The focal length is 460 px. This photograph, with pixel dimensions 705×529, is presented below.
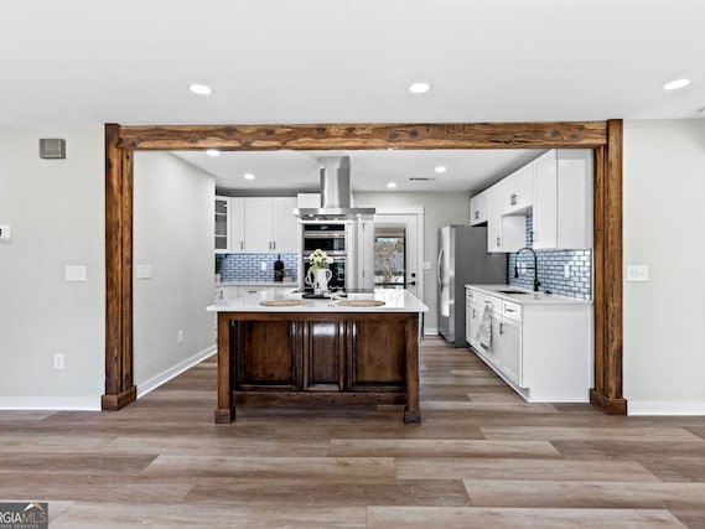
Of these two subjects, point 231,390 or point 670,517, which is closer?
point 670,517

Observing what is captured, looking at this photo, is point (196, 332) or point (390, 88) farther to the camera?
point (196, 332)

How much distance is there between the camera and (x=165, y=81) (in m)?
2.77

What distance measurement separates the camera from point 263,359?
12.0 feet

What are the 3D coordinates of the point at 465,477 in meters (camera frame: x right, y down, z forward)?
(0.61, 1.16, 2.46)

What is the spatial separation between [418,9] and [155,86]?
1735mm

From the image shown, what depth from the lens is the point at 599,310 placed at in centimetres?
358

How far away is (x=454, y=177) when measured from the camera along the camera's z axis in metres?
5.84

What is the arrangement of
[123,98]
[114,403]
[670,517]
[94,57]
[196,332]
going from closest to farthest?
[670,517], [94,57], [123,98], [114,403], [196,332]

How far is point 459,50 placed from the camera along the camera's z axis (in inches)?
92.5

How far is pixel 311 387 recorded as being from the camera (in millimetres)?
3624

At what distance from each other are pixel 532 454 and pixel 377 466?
97 cm

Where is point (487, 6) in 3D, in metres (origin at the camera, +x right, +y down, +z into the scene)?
(0.58, -1.11, 1.95)

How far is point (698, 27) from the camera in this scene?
6.88 feet

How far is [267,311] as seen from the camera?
3.33 meters

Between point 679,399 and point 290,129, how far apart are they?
3.67 meters

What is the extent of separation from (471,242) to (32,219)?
15.6 feet

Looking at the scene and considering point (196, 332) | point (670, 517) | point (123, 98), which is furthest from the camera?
point (196, 332)

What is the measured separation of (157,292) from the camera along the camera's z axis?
4368 mm

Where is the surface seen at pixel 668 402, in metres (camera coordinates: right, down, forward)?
(2.42, 1.06, 3.42)

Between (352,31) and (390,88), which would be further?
(390,88)

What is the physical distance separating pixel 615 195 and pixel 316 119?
7.76 feet

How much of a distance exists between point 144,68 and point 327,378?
247cm
